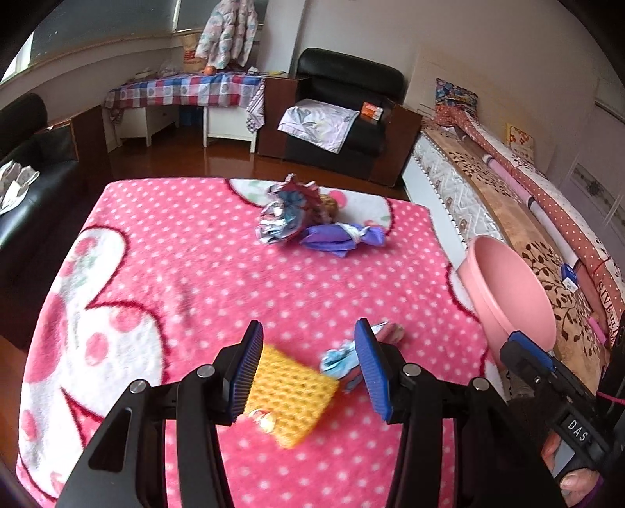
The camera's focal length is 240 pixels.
Do you think the spot at (136, 211) or the spot at (218, 160) is closer to the camera?
spot at (136, 211)

Going by depth from the camera, is the spot at (343, 216) the nearer one relative to the spot at (333, 440)?
nope

I'd like the distance from the camera to the spot at (136, 354). (Unit: mm) Number only.
150

camera to the spot at (504, 217) longer than camera to the spot at (458, 105)?
nope

